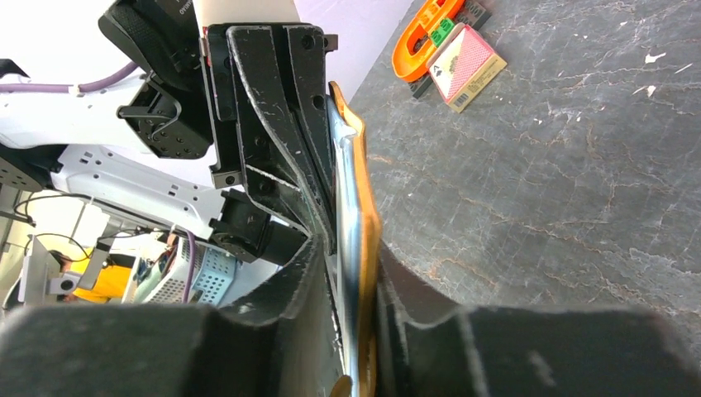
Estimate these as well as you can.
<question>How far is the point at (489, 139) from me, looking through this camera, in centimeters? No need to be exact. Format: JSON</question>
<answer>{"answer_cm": 32}</answer>
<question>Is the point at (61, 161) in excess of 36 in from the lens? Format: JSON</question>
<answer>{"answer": false}</answer>
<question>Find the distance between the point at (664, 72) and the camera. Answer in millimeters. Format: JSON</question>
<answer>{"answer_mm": 217}</answer>
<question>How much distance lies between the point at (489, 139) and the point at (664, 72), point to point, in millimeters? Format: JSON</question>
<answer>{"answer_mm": 127}</answer>
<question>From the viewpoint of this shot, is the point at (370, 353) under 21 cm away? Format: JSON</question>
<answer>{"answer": true}</answer>
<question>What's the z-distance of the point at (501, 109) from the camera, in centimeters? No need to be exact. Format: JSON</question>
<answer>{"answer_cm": 33}</answer>
